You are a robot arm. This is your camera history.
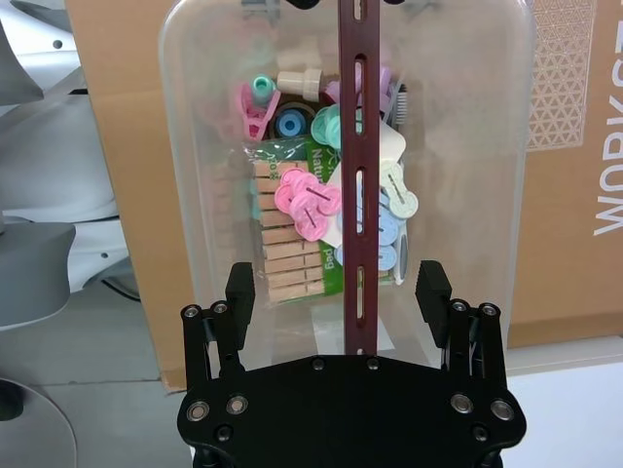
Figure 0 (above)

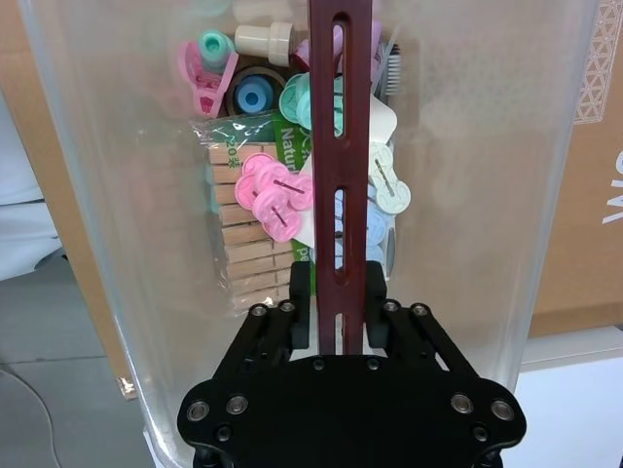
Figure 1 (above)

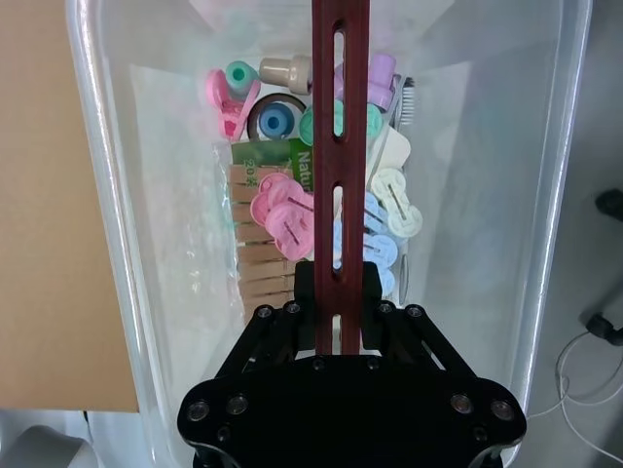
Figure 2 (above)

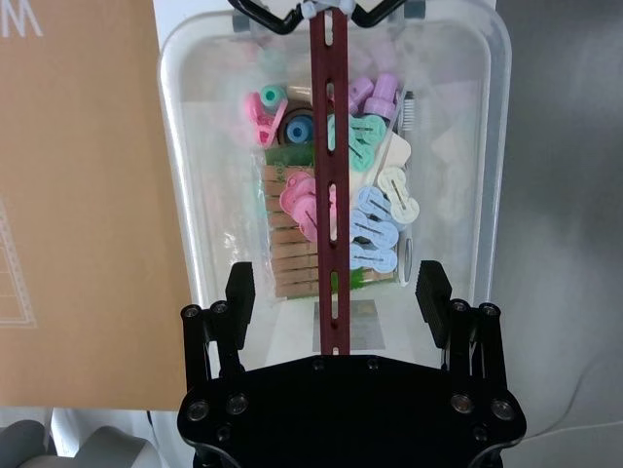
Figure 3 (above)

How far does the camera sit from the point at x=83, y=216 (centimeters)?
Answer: 45.5
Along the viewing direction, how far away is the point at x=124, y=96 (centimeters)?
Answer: 40.7
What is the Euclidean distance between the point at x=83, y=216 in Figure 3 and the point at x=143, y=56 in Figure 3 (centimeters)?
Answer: 19.9
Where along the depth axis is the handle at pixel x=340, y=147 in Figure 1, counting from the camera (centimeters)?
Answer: 14.2
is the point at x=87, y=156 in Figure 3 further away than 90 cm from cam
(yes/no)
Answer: No
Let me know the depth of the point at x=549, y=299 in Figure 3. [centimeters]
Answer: 97.0
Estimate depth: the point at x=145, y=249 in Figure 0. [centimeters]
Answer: 37.8
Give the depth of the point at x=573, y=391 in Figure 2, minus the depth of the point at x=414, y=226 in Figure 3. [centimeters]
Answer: 78.0
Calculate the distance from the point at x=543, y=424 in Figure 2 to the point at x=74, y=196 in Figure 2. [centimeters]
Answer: 144.3
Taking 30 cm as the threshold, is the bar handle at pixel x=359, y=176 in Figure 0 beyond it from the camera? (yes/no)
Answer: No
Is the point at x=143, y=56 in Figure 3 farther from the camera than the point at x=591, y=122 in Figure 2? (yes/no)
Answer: No
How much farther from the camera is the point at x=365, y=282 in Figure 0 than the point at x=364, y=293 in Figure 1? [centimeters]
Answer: 5.0
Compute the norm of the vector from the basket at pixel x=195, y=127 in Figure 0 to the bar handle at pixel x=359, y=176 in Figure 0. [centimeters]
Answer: 9.2
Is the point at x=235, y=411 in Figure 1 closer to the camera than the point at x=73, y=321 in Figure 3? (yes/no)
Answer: Yes
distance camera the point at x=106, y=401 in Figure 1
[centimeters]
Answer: 100.9
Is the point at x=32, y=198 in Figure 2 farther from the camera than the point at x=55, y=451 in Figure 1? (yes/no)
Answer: No
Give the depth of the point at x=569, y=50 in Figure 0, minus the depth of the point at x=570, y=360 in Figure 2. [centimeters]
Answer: -76.2
